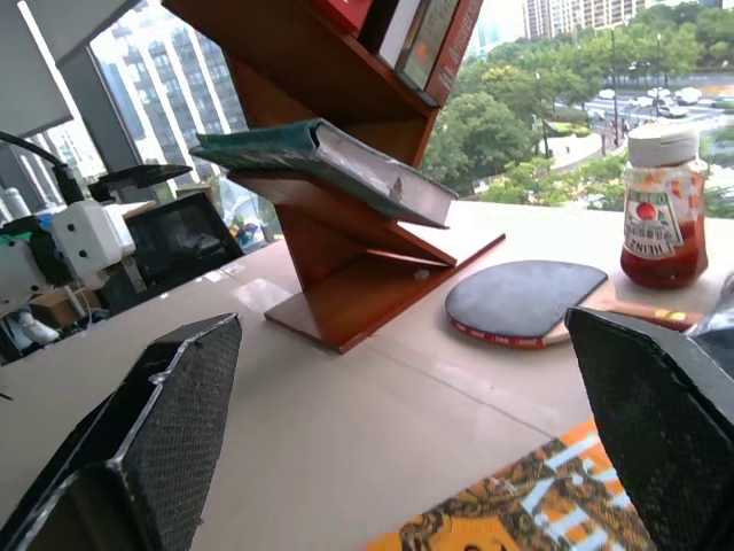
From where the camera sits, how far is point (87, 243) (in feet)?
1.04

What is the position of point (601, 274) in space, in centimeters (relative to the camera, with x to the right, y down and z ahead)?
(21.2, 0.0, 39.5)

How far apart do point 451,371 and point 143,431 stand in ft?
1.01

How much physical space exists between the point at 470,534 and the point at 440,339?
0.19 m

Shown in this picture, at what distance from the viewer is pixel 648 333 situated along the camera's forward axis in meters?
0.08

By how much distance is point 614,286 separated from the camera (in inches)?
14.74

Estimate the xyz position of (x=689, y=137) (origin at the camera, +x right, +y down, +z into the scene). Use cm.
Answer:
(22.9, -9.6, 31.0)

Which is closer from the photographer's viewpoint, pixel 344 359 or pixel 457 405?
pixel 457 405

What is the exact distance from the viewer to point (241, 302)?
0.61m

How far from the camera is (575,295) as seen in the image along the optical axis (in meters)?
0.38

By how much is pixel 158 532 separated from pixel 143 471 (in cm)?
1.0

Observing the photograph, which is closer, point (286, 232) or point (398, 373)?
point (398, 373)

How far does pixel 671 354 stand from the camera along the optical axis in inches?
2.74

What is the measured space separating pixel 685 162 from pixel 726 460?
1.087ft

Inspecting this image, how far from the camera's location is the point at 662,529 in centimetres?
7.0

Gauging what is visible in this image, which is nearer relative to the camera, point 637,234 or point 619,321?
point 619,321

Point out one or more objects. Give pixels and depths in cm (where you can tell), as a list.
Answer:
- book (309, 156): 29.6 cm
- shelf (344, 277)

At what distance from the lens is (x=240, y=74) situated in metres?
0.45
